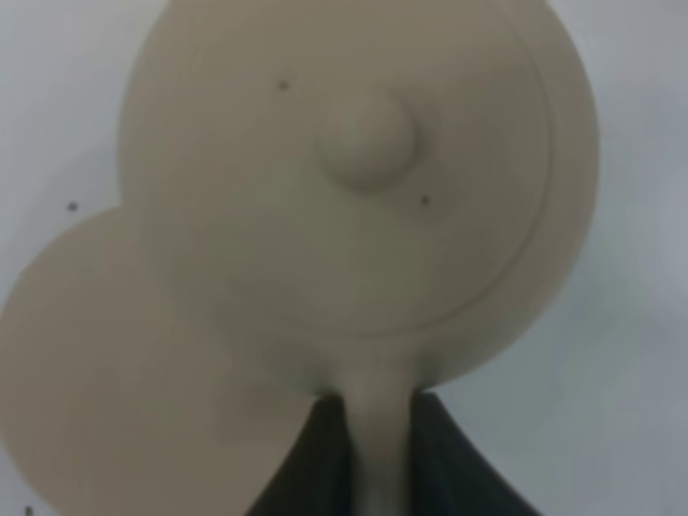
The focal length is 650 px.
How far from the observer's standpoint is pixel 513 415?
0.785 ft

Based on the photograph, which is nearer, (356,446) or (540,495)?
(356,446)

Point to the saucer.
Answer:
[118, 376]

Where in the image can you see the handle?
(376, 440)

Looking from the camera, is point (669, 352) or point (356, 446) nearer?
point (356, 446)

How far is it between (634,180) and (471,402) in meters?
0.100

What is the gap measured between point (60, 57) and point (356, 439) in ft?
0.547

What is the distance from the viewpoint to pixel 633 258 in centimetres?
24.0

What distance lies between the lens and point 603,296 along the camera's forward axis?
240 millimetres

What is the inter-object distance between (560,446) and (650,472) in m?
0.038

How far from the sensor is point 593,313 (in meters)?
0.240

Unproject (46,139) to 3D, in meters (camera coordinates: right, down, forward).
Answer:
(-0.096, -0.038, 0.211)

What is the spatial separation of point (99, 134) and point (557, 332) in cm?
17.2

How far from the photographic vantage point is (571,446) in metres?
0.244

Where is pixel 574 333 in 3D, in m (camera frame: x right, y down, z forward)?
(0.083, 0.027, 0.240)

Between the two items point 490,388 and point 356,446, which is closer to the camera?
point 356,446

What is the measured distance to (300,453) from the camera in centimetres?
9.6

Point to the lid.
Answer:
(366,141)

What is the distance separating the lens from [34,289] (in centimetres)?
21.1

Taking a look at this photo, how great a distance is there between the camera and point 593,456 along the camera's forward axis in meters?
0.245
